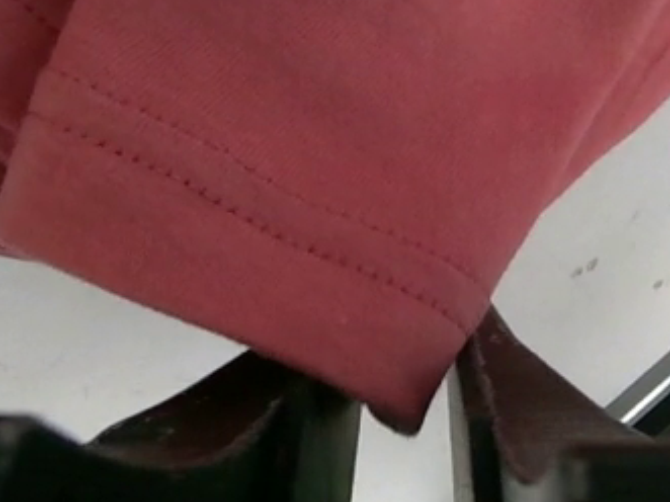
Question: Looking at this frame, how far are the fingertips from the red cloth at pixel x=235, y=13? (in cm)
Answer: 6.7

